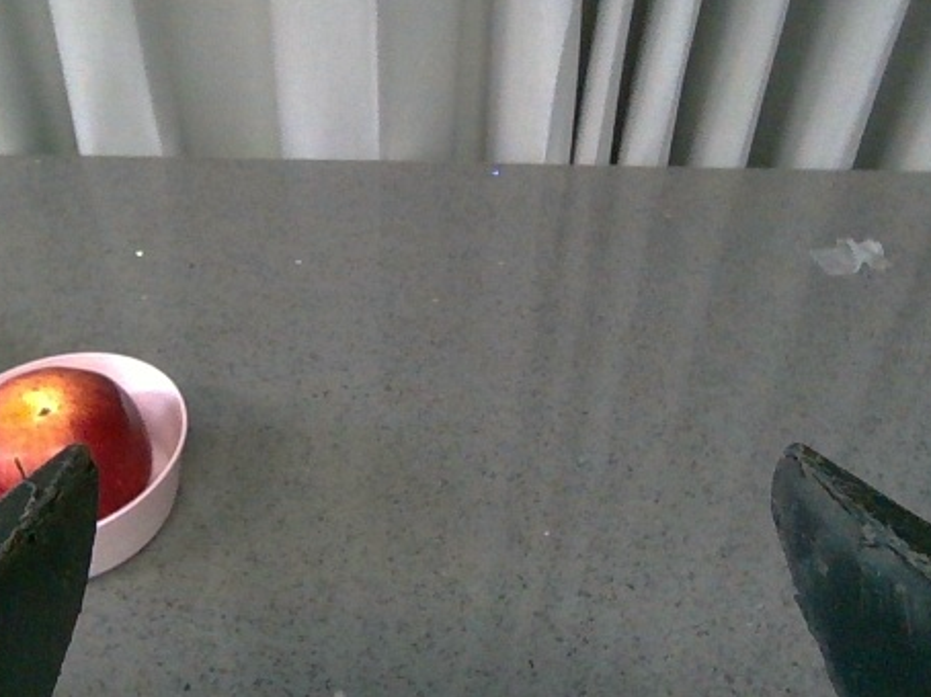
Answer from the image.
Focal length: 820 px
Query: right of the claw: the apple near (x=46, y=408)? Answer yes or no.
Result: No
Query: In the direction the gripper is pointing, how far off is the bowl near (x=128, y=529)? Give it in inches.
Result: 7.1 in
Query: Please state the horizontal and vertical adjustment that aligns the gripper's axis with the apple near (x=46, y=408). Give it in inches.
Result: 5.7 in to the left and 5.8 in down
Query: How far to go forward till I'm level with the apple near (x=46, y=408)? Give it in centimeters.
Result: 19.5 cm
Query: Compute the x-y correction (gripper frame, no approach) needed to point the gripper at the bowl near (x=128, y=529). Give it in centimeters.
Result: 11.5 cm to the left and 20.5 cm down
